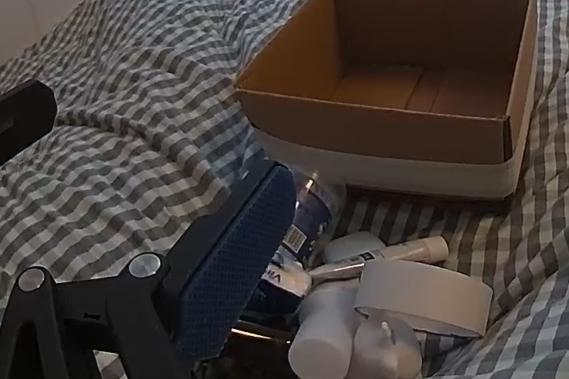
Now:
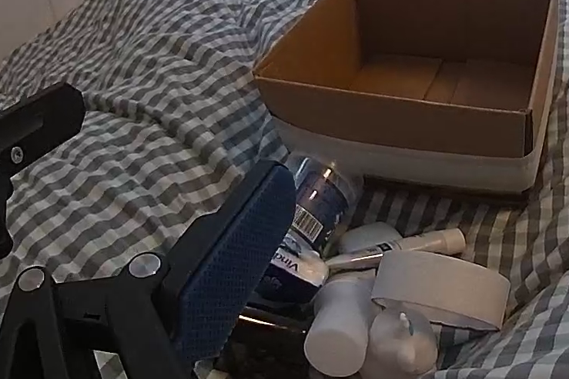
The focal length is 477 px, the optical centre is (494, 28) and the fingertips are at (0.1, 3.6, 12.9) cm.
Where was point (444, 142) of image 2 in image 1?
[425, 150]
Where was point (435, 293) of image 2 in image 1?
[417, 302]
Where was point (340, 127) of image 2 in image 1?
[321, 138]
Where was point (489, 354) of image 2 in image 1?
[472, 361]
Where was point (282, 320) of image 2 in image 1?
[267, 331]
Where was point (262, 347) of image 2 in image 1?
[249, 359]
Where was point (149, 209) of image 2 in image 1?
[135, 223]
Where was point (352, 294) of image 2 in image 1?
[335, 304]
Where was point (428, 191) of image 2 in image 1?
[410, 200]
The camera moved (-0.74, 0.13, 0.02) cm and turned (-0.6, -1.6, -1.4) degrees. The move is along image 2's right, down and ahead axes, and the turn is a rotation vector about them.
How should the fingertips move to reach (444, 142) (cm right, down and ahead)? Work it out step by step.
In image 1: (425, 150)
Lens distortion: small
Corrected for the turn = (425, 150) rotated by (0.6, 1.6, 1.4) degrees = (436, 143)
Parallax in x = 436 - 444 = -8 px, too small to triangulate
Estimated depth ≈ 32.3 cm
Right of the camera ≈ -3.5 cm
Down from the camera ≈ 7.9 cm
From the fingertips = (right, down, depth) - fingertips = (-3.5, 7.9, 32.3) - (0.1, 3.6, 12.9) = (-3.6, 4.3, 19.4) cm
Between the fingers? no
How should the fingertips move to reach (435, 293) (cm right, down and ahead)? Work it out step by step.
In image 1: (417, 302)
Lens distortion: too large to triangulate
Estimated depth ≈ 22.9 cm
Right of the camera ≈ -3.2 cm
Down from the camera ≈ 14.5 cm
From the fingertips = (right, down, depth) - fingertips = (-3.2, 14.5, 22.9) - (0.1, 3.6, 12.9) = (-3.3, 10.9, 10.0) cm
Between the fingers? no
